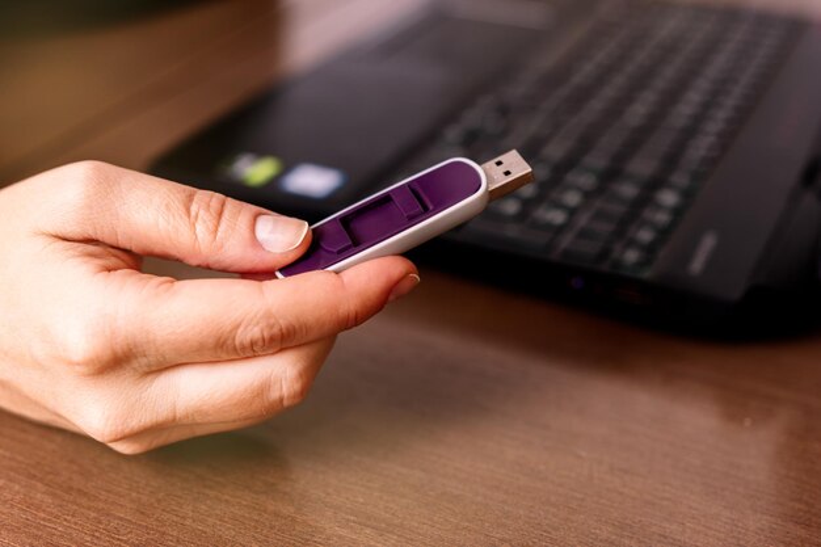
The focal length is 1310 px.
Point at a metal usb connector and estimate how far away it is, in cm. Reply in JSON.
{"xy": [506, 173], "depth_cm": 32.1}
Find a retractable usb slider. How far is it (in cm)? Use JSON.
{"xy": [411, 211], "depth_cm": 31.6}
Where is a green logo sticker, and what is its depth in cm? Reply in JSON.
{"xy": [253, 169], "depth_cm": 44.3}
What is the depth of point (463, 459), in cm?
34.4
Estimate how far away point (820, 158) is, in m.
0.46
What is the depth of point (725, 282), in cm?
38.0
